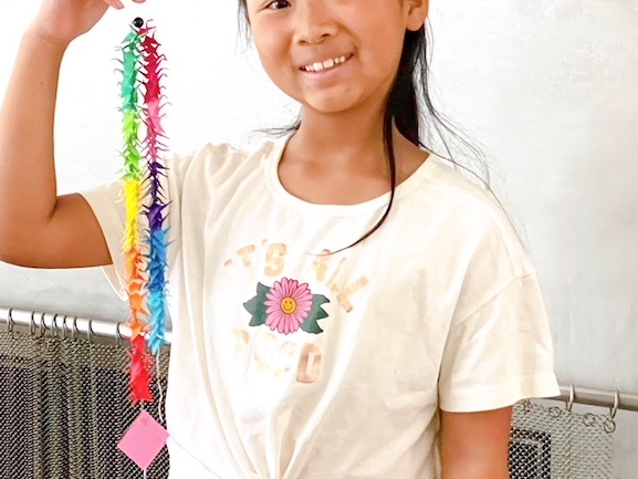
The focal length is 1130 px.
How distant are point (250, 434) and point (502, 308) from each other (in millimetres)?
229

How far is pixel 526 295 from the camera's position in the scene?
904 millimetres

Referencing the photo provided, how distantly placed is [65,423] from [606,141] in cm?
81

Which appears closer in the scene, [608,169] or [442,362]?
[442,362]

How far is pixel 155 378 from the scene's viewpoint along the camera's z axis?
143 cm

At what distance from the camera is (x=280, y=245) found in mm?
940

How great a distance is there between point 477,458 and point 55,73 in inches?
18.9

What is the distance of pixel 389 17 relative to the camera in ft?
3.02

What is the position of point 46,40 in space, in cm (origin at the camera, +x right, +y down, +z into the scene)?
(-23, -17, 96)

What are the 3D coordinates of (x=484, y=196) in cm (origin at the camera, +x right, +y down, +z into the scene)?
(14, -4, 92)

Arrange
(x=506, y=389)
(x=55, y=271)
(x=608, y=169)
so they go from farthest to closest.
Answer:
(x=55, y=271)
(x=608, y=169)
(x=506, y=389)

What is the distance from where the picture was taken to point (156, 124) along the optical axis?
3.30 ft

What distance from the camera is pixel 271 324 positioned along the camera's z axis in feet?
3.04

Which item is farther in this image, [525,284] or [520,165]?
[520,165]

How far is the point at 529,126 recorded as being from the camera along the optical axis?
131 centimetres

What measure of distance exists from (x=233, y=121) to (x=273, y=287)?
0.59 metres

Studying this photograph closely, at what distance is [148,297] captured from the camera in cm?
101

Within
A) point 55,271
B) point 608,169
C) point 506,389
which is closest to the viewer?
point 506,389

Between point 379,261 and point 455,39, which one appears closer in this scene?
point 379,261

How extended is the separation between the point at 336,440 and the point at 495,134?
0.55 meters

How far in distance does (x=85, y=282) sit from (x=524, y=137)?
2.19 feet

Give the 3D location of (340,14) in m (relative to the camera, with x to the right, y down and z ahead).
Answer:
(0.02, -0.18, 0.90)

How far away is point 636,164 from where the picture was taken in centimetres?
127
